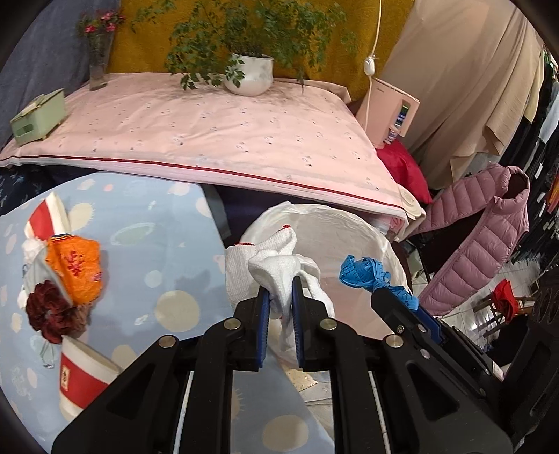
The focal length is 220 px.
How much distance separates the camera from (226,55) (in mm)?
508

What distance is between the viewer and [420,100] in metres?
0.691

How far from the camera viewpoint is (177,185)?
329 mm

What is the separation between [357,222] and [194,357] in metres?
0.330

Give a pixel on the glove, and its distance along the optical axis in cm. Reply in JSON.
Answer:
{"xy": [269, 265], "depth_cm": 12.1}

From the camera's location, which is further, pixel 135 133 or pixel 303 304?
pixel 135 133

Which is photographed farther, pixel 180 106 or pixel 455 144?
pixel 455 144

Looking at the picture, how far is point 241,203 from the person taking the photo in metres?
0.580

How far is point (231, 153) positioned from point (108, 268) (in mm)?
272

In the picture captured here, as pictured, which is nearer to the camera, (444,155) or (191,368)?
(191,368)

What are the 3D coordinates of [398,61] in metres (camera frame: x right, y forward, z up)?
(0.469, 0.567, 0.657)

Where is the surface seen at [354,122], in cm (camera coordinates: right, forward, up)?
(25.1, 63.3, 35.1)

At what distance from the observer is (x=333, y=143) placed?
496 millimetres

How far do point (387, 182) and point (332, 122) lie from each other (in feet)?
0.948

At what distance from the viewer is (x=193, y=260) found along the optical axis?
25.4 centimetres

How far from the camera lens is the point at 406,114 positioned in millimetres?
567

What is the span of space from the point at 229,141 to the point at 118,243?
10.52 inches

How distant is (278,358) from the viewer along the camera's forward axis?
0.674ft
